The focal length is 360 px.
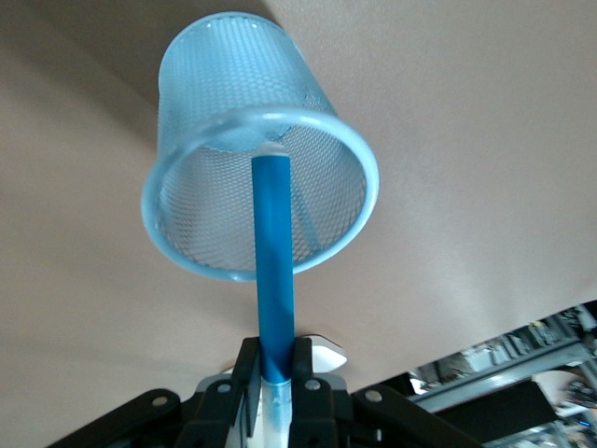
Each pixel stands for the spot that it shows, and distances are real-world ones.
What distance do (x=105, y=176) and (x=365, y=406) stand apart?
0.20 m

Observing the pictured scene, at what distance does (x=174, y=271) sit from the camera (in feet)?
1.01

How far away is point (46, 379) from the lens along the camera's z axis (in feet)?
1.32

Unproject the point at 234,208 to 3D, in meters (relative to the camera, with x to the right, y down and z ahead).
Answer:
(-0.035, -0.009, 0.191)

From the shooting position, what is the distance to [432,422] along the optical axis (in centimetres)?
9.6

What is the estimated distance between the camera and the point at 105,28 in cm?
16.1

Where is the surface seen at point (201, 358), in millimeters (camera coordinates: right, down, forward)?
(-125, 168, 454)

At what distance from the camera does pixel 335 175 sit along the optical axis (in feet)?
0.56

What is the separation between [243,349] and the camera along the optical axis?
0.485 feet

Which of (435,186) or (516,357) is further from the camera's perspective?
(516,357)

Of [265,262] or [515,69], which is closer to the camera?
[265,262]

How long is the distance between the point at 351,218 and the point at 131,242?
0.613ft

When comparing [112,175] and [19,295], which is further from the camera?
[19,295]

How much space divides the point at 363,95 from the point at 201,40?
10.5 cm

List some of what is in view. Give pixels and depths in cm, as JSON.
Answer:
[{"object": "light blue cup", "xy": [197, 84], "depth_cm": 12.5}, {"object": "blue marker", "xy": [275, 271], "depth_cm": 14.0}]

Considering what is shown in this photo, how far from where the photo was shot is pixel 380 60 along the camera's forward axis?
0.20 m

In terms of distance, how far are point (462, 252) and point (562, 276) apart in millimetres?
242

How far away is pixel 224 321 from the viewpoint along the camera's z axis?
393 millimetres
